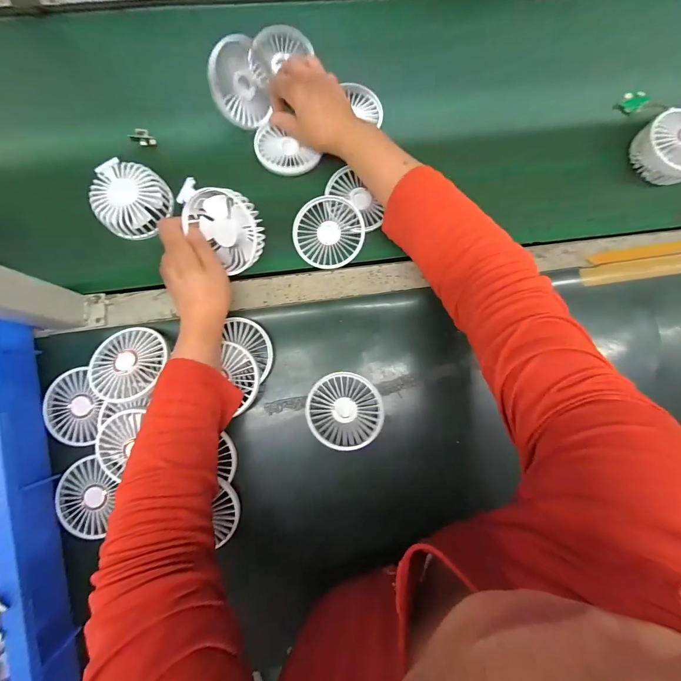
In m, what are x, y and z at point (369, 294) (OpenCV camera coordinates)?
(0.037, -0.058, 0.415)

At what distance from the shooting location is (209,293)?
13.62 inches

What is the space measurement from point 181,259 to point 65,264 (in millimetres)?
242

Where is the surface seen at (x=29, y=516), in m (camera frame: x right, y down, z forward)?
(-0.313, 0.177, 0.333)

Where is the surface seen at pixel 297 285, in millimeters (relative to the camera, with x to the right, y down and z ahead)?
(-54, -69, 412)

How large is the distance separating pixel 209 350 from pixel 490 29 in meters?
0.65

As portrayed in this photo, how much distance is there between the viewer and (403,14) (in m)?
0.55

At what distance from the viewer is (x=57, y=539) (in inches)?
14.28

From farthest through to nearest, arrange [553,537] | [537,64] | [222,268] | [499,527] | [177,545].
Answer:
[537,64] → [222,268] → [177,545] → [499,527] → [553,537]

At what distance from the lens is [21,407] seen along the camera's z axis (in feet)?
1.15

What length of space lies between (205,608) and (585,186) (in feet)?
2.23

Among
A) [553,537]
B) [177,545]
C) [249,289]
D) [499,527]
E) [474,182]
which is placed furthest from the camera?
[474,182]

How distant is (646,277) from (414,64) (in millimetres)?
518

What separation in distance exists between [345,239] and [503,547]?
34.5cm

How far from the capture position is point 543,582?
19.3 centimetres

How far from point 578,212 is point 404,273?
1.069 ft

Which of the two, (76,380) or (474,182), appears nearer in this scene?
(76,380)

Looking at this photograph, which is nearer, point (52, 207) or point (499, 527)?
point (499, 527)

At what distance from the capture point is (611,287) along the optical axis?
42.9 cm

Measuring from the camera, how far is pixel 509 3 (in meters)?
0.49

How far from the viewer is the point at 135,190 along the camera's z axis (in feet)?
1.29

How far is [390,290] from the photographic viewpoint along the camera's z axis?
0.42m

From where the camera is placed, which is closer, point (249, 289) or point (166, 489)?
point (166, 489)
